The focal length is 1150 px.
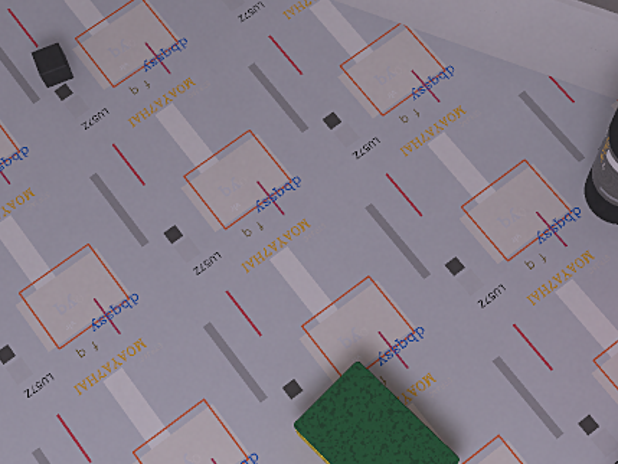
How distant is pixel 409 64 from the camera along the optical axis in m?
1.03

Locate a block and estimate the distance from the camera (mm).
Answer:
(52, 65), 1026 mm

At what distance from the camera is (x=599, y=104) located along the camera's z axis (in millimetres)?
1006

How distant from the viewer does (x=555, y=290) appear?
3.125 feet

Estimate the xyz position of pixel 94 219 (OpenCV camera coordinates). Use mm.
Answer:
(-185, -10, 1002)

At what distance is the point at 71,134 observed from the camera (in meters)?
1.03

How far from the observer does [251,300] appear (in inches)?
38.11

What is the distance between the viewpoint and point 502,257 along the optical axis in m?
0.97

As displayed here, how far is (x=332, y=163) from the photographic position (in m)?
1.00

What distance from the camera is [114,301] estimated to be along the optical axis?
0.98 m

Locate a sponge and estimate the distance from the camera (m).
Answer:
(376, 445), 0.879 m
